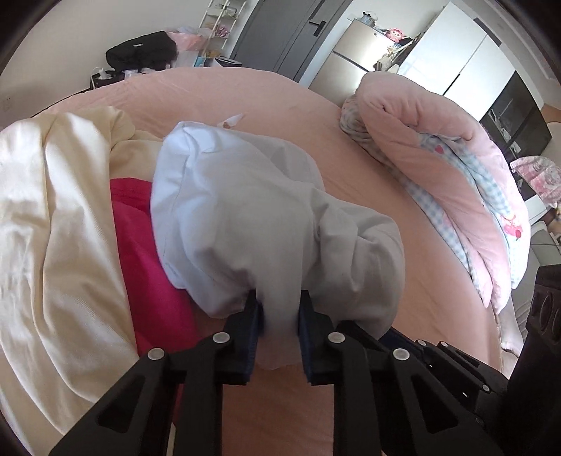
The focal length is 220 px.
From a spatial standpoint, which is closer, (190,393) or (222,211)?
(190,393)

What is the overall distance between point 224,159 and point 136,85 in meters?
0.386

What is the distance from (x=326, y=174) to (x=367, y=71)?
5.254 ft

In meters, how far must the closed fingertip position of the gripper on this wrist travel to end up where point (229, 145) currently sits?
0.108

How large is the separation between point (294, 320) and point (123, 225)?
122 mm

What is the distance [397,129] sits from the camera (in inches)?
15.72

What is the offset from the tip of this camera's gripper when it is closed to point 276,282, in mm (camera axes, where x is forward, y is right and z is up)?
(-31, 0, 15)

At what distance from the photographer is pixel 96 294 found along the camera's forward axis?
3.26 inches

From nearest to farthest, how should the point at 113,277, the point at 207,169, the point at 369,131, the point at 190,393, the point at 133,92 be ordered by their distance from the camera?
the point at 190,393 → the point at 113,277 → the point at 207,169 → the point at 133,92 → the point at 369,131

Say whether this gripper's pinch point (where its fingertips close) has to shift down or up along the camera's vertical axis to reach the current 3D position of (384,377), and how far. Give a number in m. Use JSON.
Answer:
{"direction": "down", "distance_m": 0.018}

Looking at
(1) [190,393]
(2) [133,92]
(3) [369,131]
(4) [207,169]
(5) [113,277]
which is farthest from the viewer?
(3) [369,131]

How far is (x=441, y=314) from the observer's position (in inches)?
11.91

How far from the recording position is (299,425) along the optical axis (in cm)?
12.0

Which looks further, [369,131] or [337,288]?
[369,131]

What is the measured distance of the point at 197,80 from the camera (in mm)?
382

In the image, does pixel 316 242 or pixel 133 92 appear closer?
pixel 316 242

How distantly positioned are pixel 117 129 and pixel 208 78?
0.411m

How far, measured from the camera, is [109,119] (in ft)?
0.423

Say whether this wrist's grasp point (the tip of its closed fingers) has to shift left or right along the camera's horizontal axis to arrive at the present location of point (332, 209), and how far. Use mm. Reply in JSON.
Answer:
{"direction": "right", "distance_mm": 32}

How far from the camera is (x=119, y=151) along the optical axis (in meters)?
0.136

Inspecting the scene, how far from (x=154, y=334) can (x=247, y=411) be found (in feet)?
0.272

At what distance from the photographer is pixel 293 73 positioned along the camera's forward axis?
5.783 feet

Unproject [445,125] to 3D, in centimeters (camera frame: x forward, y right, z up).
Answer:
(35.4, 41.4, 28.2)

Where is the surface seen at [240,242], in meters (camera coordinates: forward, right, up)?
(0.102, -0.018, -0.001)

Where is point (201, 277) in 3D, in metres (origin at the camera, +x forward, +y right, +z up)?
(0.110, -0.041, -0.020)

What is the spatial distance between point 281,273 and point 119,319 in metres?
0.093

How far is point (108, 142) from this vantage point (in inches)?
4.76
